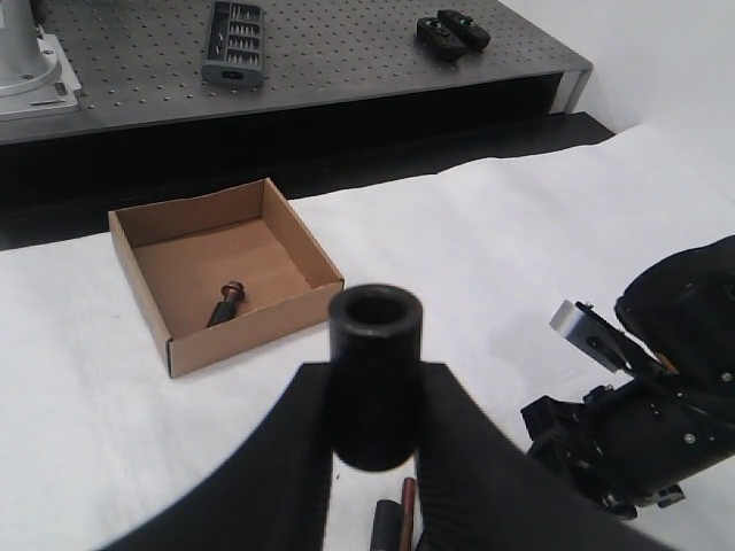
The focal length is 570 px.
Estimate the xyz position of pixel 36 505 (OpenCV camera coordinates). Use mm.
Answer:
(-208, 160, 358)

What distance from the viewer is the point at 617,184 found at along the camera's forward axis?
0.75 meters

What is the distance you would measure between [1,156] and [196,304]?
229 millimetres

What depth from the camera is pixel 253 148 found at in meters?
0.65

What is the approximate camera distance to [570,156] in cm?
77.6

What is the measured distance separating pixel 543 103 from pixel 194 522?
90.2 centimetres

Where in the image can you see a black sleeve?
(376, 346)

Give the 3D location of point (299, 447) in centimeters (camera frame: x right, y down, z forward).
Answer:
(-1.0, 2.9, 8.3)

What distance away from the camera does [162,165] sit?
605 mm

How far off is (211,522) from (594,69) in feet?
3.13

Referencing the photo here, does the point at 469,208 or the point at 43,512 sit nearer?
the point at 43,512

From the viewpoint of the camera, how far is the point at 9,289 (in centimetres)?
46.8

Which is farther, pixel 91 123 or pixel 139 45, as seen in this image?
pixel 139 45

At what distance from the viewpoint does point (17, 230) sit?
0.52 meters

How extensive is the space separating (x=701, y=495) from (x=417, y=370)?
44.9 centimetres

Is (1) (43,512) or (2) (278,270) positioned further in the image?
(2) (278,270)

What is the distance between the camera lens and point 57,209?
0.55m

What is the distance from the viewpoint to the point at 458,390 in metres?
0.10
